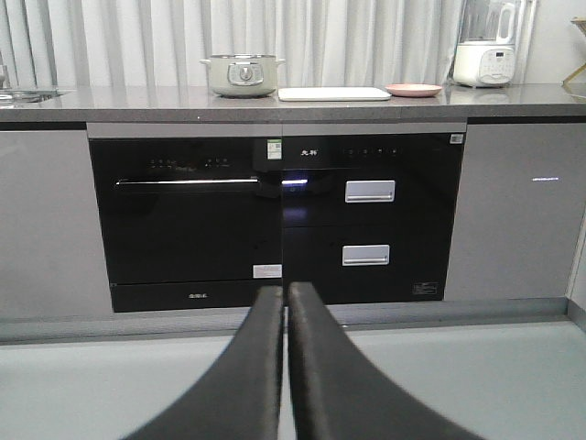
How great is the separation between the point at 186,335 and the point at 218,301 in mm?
184

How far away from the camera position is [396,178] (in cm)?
150.4

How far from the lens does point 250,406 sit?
0.216 feet

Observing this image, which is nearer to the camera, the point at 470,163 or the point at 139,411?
the point at 139,411

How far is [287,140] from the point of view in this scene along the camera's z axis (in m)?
1.433

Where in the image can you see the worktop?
[138, 100]

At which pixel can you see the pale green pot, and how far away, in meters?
(243, 75), 1.525 meters

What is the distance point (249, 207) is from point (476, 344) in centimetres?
94.2

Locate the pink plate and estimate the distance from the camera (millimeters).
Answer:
[414,90], 1574 millimeters

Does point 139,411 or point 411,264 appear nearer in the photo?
point 139,411

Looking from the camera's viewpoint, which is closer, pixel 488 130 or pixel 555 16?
pixel 488 130

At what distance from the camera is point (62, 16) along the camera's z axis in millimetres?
1858

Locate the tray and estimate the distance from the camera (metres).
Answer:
(334,94), 1.589 metres

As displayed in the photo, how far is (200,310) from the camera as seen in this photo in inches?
64.14

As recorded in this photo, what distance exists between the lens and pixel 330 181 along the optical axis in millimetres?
1492

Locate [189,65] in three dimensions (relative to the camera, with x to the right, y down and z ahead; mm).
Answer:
(-401, -575, 1941)

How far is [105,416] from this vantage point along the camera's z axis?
1.303 metres

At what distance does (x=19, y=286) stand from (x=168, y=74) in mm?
1008

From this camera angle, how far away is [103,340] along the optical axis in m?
1.638

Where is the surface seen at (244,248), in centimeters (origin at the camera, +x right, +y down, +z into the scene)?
(-13.4, 16.7, 155.3)

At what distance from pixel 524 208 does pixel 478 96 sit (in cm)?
41.9

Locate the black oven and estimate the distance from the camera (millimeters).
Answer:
[193, 221], 1501 millimeters
